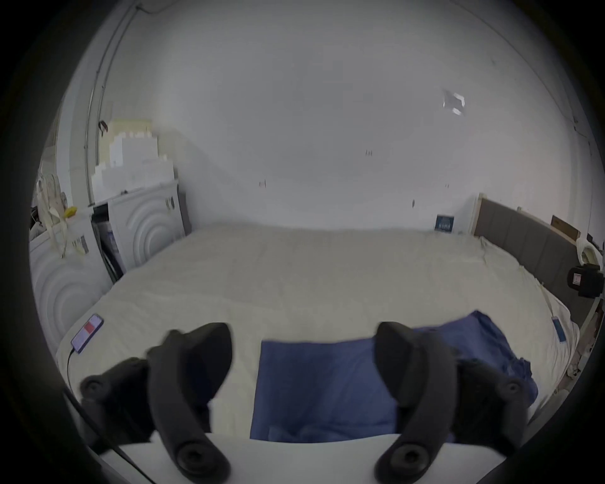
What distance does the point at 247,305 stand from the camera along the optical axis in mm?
460

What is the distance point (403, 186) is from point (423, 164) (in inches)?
8.38

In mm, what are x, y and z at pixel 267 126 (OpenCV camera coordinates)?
(-215, -692, 908)

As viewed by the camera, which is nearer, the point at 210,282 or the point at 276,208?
the point at 210,282

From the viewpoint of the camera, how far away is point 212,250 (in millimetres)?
765

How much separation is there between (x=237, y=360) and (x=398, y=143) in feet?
4.11

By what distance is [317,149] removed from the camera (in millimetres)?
947

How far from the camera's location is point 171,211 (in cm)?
94.3

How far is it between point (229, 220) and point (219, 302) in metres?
0.83

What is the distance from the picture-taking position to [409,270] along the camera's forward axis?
616 mm

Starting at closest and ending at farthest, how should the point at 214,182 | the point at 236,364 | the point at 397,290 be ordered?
the point at 236,364 → the point at 397,290 → the point at 214,182

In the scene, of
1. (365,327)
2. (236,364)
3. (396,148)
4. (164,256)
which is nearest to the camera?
(236,364)

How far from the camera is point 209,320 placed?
39.8 cm

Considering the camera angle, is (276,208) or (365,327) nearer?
(365,327)

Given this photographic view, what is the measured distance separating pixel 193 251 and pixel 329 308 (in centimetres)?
66.4

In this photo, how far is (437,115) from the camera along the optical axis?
749 mm

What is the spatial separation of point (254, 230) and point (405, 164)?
1.01 meters

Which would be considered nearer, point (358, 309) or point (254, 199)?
point (358, 309)

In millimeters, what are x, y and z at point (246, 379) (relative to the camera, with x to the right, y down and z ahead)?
(-110, 268, 270)

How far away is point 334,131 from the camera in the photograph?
89.4 centimetres

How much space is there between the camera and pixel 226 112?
0.88 meters

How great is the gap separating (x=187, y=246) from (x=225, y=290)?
45.8cm

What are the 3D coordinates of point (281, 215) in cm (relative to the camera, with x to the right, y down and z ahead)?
(-14.0, -17.6, 112.8)
